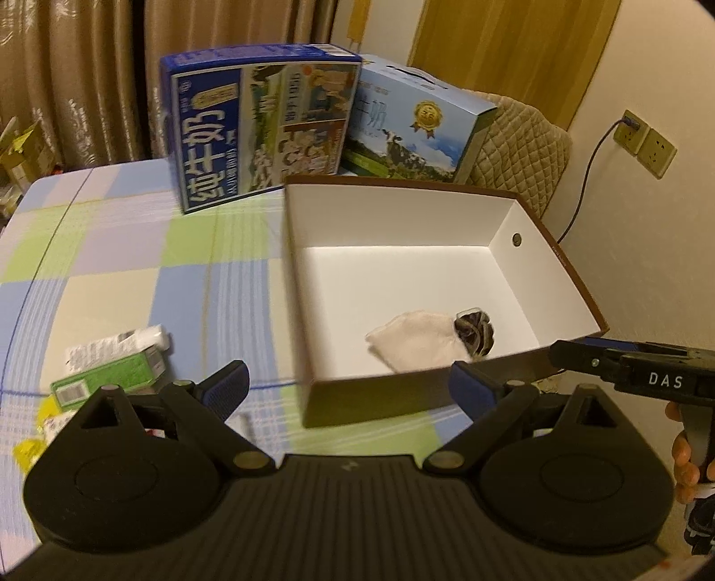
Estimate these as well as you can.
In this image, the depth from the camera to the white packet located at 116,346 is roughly 292 mm.
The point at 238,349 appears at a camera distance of 345 mm.
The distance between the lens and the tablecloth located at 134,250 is 396 mm.
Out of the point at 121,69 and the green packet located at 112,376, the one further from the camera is the point at 121,69.
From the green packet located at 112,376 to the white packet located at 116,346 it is 74 mm.
